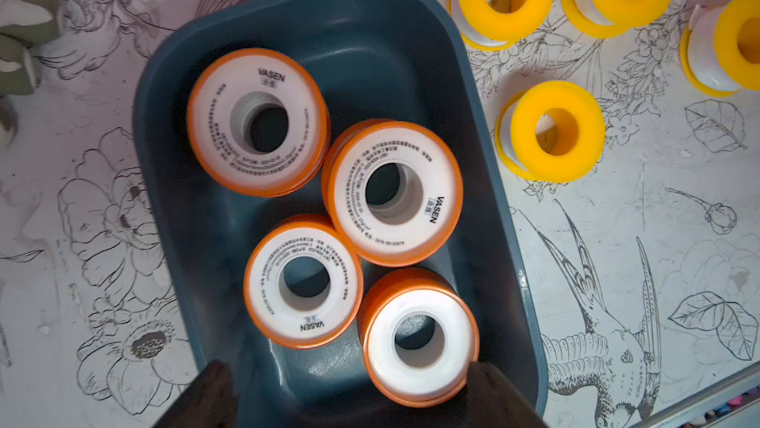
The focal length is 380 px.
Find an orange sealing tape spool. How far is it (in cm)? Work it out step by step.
Pixel: (255, 80)
Edges: (188, 101), (327, 143)
Apparent size = √((327 − 188)² + (143 − 101)²) = 145 px
Actual size ≈ 7.3 cm
Depth = focal length × actual size / apparent size = 380 × 7.3 / 145 = 19.1 cm
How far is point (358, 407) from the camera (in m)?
0.250
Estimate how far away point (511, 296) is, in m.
0.201
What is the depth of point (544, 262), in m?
0.259
